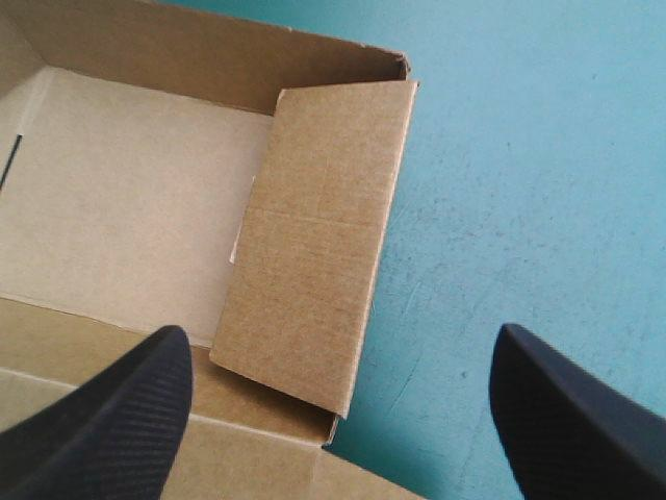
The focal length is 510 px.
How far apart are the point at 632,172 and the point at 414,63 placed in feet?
0.60

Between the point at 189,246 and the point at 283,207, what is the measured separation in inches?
4.85

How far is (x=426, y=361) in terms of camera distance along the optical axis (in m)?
0.35

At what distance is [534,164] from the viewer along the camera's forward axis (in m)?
0.39

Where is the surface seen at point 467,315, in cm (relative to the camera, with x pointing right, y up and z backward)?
(9.5, -6.2, -36.0)

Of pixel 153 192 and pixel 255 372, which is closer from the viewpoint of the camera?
pixel 255 372

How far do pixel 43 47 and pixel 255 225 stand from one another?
0.782ft

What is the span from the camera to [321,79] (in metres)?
0.33

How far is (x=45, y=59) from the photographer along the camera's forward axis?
40.2cm

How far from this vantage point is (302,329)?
9.68 inches

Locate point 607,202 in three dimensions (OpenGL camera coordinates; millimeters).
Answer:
(200, 17, -378)

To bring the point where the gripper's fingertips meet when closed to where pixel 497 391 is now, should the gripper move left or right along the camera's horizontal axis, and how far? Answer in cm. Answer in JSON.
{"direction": "right", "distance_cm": 3.6}

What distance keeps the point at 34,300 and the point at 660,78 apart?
0.49 meters

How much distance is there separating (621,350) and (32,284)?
1.349ft

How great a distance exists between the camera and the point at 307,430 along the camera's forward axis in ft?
0.75

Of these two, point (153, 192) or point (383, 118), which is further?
point (153, 192)

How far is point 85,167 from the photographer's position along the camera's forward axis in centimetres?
38.9

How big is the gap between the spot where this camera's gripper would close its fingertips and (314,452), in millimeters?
115

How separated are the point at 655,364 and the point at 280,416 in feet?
0.87

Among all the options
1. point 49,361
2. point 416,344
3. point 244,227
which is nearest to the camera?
point 49,361

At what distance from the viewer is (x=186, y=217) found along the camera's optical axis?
379mm

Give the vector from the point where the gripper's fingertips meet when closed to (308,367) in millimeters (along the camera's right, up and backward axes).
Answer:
(-12, -33, -115)

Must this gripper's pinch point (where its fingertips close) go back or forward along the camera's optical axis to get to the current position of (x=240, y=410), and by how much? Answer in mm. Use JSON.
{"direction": "forward", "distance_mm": 115}

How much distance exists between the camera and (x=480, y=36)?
0.41 metres

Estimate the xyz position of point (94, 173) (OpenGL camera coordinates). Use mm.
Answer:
(-178, 39, -387)

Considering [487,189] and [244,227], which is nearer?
[244,227]

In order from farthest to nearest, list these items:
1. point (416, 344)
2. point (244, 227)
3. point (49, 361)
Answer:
1. point (416, 344)
2. point (244, 227)
3. point (49, 361)
